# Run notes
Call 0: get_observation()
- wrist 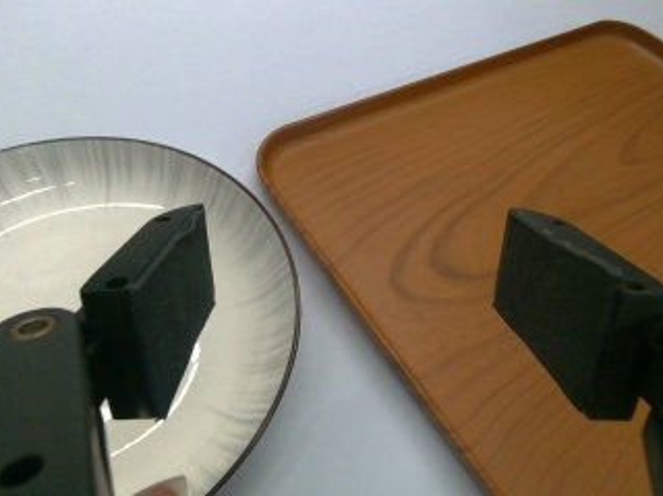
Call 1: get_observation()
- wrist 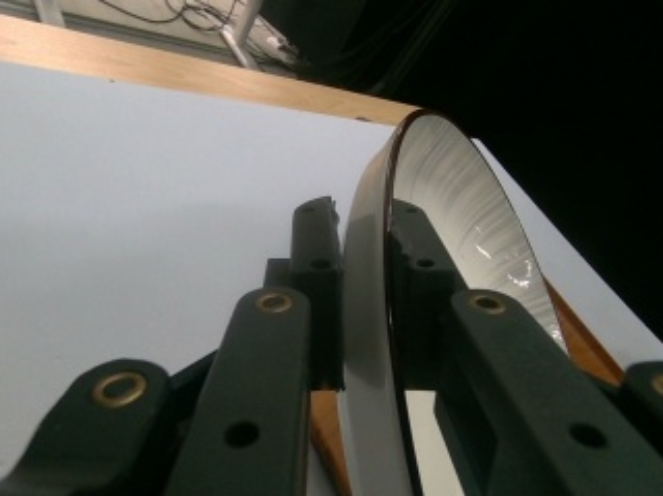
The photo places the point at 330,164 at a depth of 18 inches.
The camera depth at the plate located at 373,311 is 3 inches.
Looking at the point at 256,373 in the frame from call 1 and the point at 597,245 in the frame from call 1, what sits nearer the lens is the point at 256,373 in the frame from call 1.
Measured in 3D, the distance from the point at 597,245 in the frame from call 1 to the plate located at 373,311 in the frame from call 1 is 50 inches.
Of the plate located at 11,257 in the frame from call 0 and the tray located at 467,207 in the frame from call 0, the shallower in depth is the plate.
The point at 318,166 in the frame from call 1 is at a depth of 17 inches.
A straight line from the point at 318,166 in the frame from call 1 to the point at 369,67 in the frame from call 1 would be 56 inches long.
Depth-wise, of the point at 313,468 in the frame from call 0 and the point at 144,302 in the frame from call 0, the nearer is the point at 144,302 in the frame from call 0.
